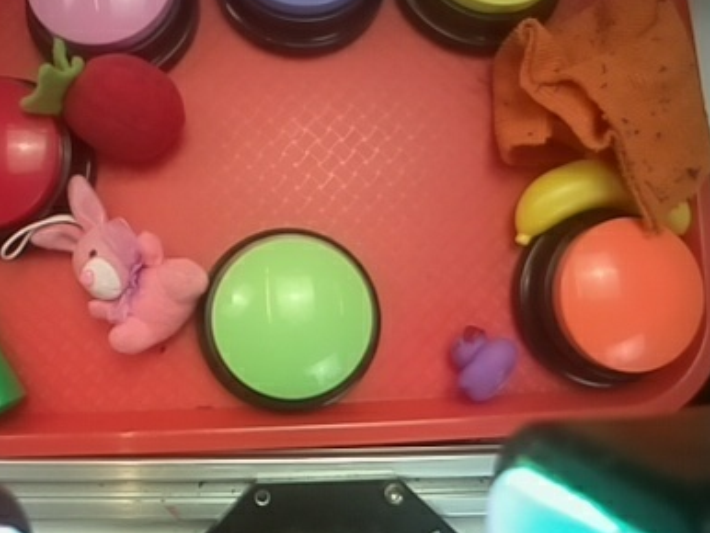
1. Any idea how far the spot at pixel (153, 114) is from the cloth near (615, 81)? In centimeters, please.
20.8
2. Compute the depth of the cloth near (615, 81) in camera coordinates. In centimeters, please.
28.3
3. How far is the spot at pixel (118, 471) from where the picture was taken? In centimeters, please.
28.1
4. Kindly provide the distance between the spot at pixel (74, 179) and the spot at pixel (54, 357). In centimeters, please.
9.0
5. What's the distance from my viewpoint to the spot at pixel (306, 228)? In centimeters, please.
30.7
6. What is the distance between the camera and the spot at pixel (54, 357)? In centimeters, please.
28.6
7. Where along the depth axis is the spot at pixel (153, 114), counting from the camera? In centimeters, please.
27.6
8. Camera-to-spot at pixel (74, 179) range? In centimeters, please.
28.2
